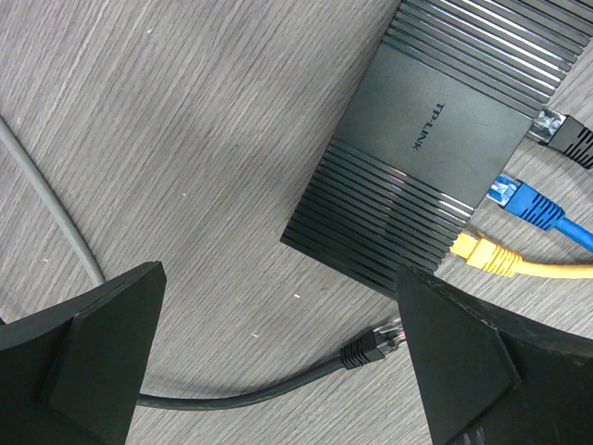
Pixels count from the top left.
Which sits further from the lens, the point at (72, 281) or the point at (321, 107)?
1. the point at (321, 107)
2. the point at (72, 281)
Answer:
2
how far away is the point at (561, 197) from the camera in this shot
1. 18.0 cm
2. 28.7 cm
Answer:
1
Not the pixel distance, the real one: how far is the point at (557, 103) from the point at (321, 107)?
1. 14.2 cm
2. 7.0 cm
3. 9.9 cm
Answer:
3
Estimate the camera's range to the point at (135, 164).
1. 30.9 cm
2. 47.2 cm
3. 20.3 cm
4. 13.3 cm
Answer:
3
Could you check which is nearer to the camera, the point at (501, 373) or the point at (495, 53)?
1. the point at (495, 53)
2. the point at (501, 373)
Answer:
2
